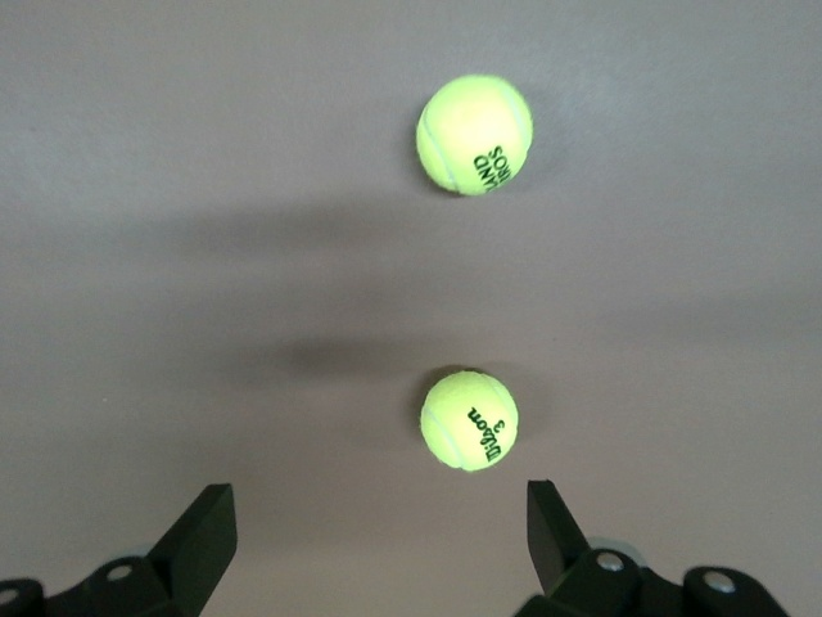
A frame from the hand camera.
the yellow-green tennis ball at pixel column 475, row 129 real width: 0.069 metres.
